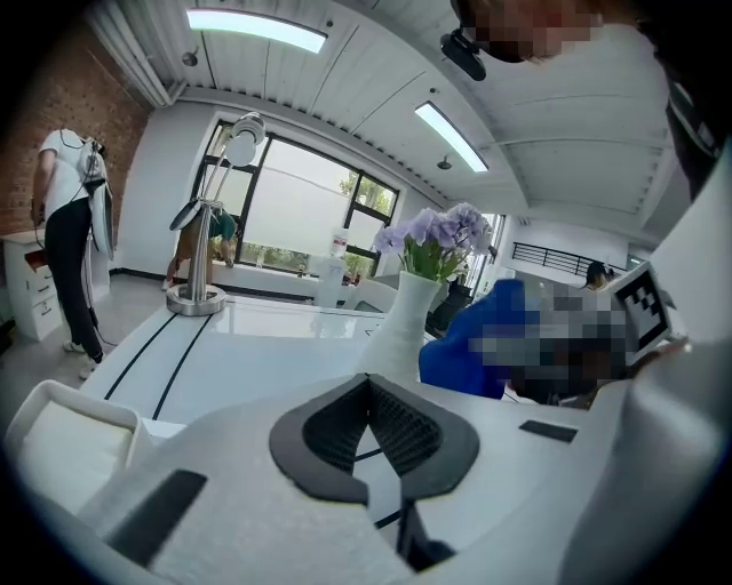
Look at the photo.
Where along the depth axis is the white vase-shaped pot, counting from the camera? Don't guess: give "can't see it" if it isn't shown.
0.23 metres
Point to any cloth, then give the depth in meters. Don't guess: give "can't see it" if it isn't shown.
(475,344), 0.14 metres
